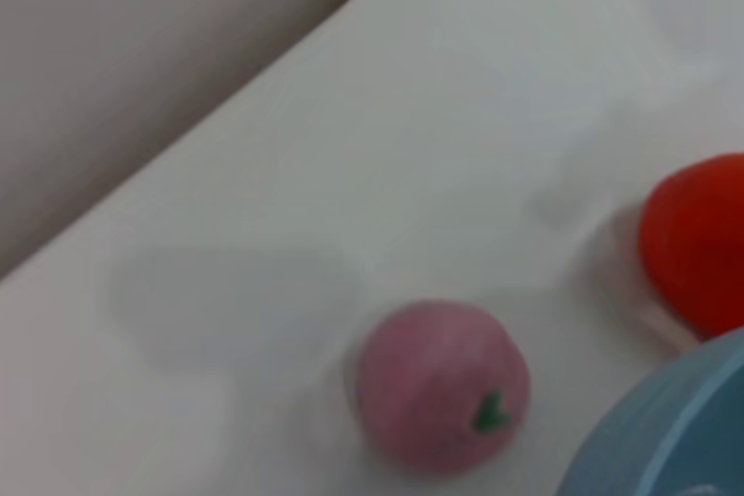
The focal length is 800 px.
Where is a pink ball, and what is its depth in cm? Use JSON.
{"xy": [443, 375], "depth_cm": 28.0}
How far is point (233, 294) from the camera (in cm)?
34.6
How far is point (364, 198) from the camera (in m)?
0.364
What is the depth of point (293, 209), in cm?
36.2
